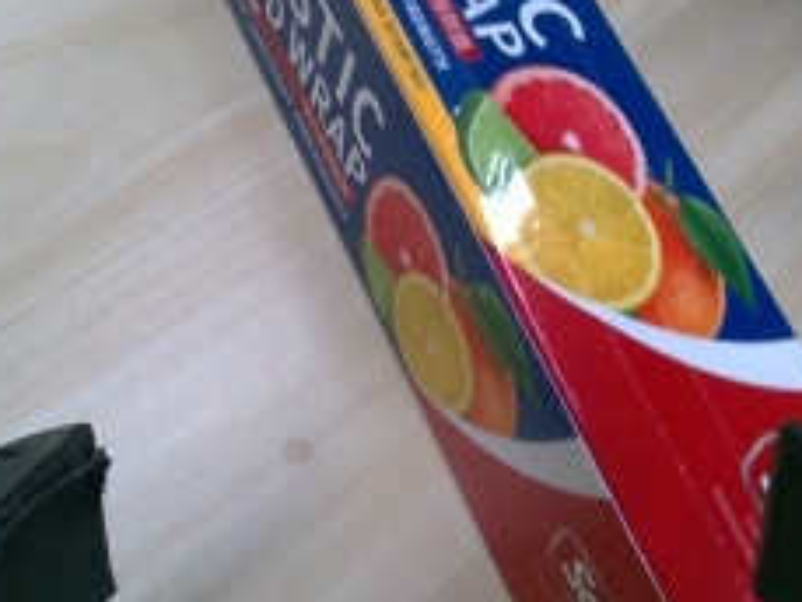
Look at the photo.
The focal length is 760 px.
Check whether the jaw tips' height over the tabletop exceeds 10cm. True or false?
false
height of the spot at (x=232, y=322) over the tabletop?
Its height is 0.0cm.
